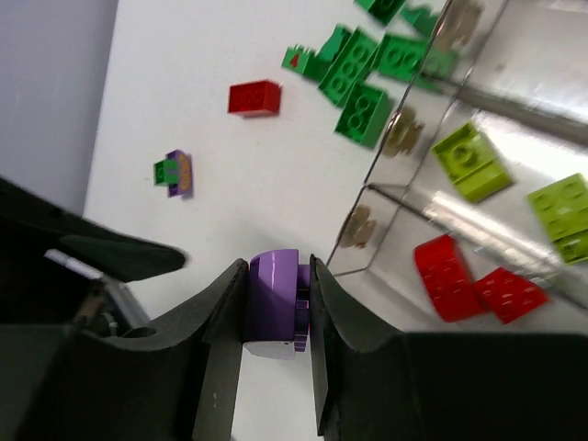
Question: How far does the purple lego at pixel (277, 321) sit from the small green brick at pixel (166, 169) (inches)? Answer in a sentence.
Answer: From the small green brick at pixel (166, 169) to the purple lego at pixel (277, 321) it is 16.1 in.

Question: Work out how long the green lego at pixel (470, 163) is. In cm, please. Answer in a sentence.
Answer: End to end, the green lego at pixel (470, 163) spans about 4.9 cm.

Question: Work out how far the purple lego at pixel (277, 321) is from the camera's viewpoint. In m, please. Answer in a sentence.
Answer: The estimated depth of the purple lego at pixel (277, 321) from the camera is 0.121 m.

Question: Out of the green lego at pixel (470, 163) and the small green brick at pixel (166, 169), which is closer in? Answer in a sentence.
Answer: In this photo, of the green lego at pixel (470, 163) and the small green brick at pixel (166, 169), the one closer to the camera is the green lego.

